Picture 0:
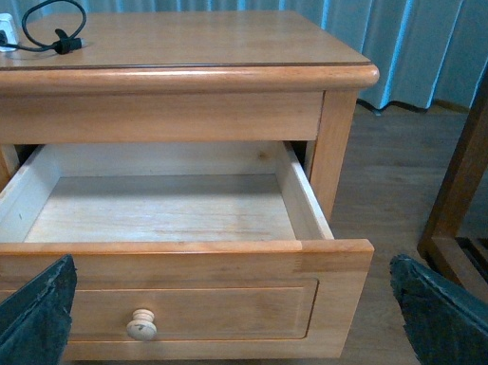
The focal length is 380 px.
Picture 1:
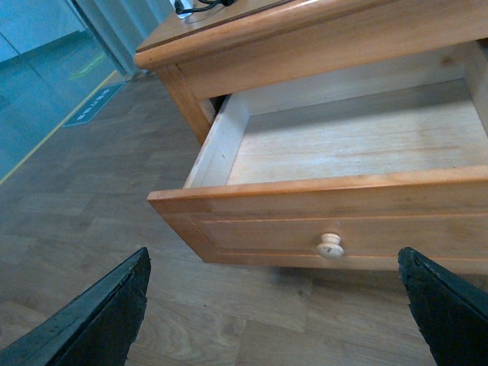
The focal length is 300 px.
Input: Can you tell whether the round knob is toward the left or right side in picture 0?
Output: left
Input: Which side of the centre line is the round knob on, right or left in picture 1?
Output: right
